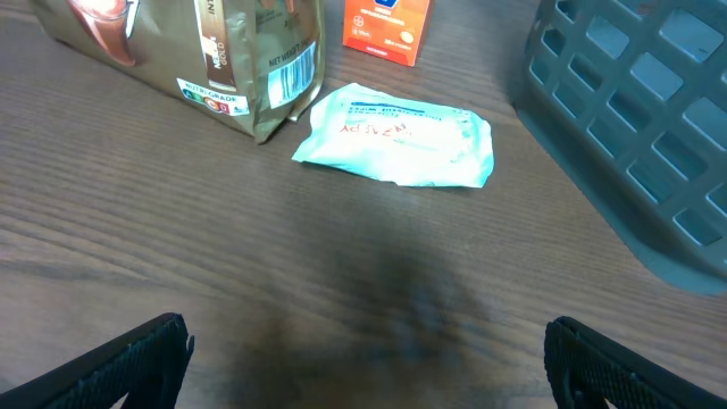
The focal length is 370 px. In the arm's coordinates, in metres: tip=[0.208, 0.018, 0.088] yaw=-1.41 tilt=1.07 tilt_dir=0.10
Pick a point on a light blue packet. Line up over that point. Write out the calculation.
Light blue packet: pixel (407, 142)
Going straight down, the gripper lands at: (340, 393)
Gap right in the picture ≈ 0.035 m
Gap up in the picture ≈ 0.140 m
Picture right, in the arm's axes = (cos(yaw), sin(yaw)) = (cos(-1.41), sin(-1.41)) = (0.160, -0.987)
Picture up, in the arm's axes = (-sin(yaw), cos(yaw)) = (0.987, 0.160)
Move = gap right × picture right + gap up × picture up = 0.035 × (0.160, -0.987) + 0.140 × (0.987, 0.160) = (0.144, -0.012) m
Target = tip + move = (0.208, 0.018) + (0.144, -0.012) = (0.352, 0.006) m
Length of the move = √(0.144² + (-0.012)²) = 0.144 m
Already lined up (within 0.02 m)? 0.144 ≥ 0.02, so no
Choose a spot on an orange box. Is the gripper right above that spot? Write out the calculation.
Orange box: pixel (384, 23)
Going straight down, the gripper lands at: (340, 393)
Gap right in the picture ≈ 0.022 m
Gap up in the picture ≈ 0.268 m
Picture right, in the arm's axes = (cos(yaw), sin(yaw)) = (cos(-1.41), sin(-1.41)) = (0.160, -0.987)
Picture up, in the arm's axes = (-sin(yaw), cos(yaw)) = (0.987, 0.160)
Move = gap right × picture right + gap up × picture up = 0.022 × (0.160, -0.987) + 0.268 × (0.987, 0.160) = (0.268, 0.021) m
Target = tip + move = (0.208, 0.018) + (0.268, 0.021) = (0.476, 0.039) m
Length of the move = √(0.268² + 0.021²) = 0.269 m
Lined up (within 0.02 m)? 0.269 ≥ 0.02, so no
